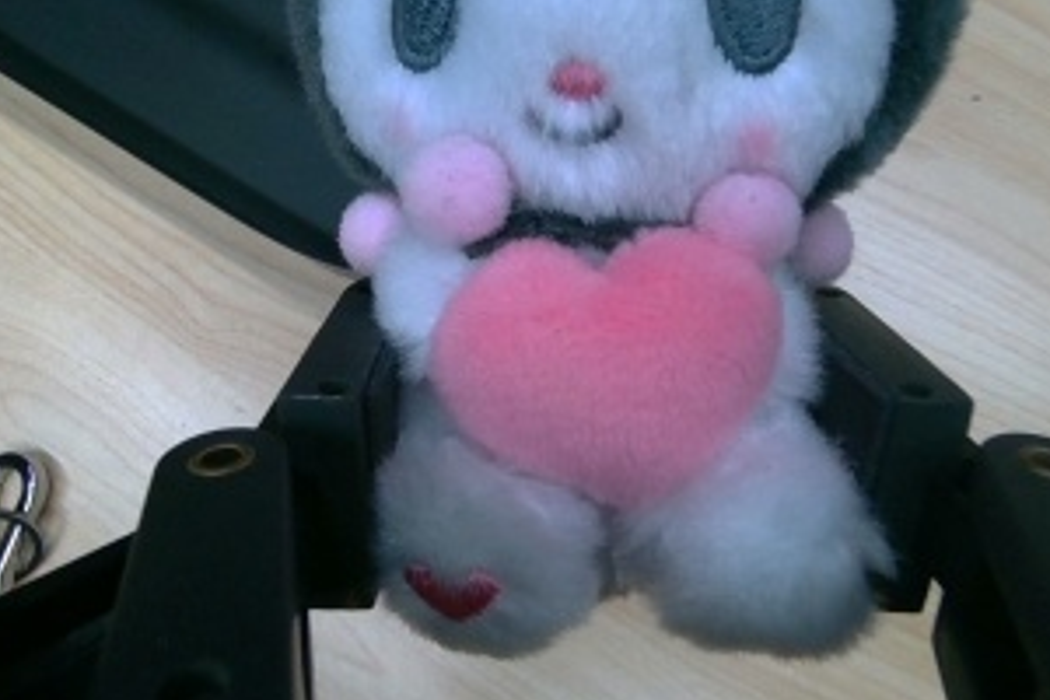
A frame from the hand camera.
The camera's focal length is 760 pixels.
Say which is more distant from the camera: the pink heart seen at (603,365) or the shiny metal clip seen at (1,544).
shiny metal clip
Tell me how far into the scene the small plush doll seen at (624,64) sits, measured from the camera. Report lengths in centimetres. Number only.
6.0
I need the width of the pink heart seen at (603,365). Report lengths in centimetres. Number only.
2.5
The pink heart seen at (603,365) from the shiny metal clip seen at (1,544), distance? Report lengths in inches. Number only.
10.0
